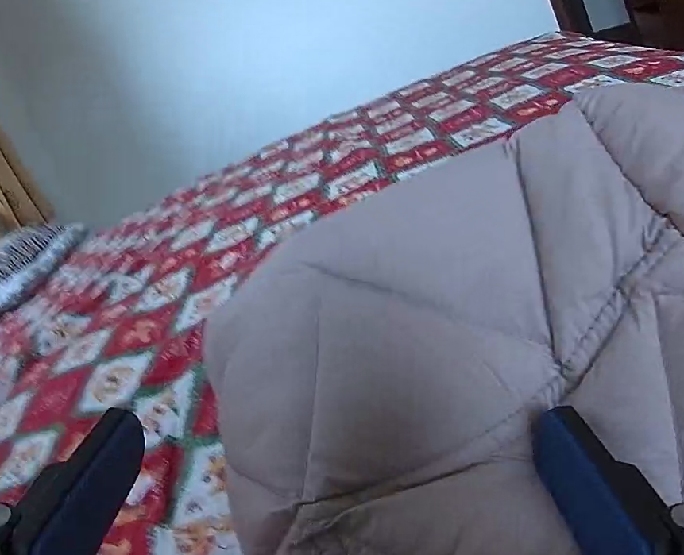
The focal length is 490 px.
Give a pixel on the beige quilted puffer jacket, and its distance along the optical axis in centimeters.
(611, 298), 11 cm

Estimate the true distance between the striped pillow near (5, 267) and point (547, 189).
Approx. 143 cm.

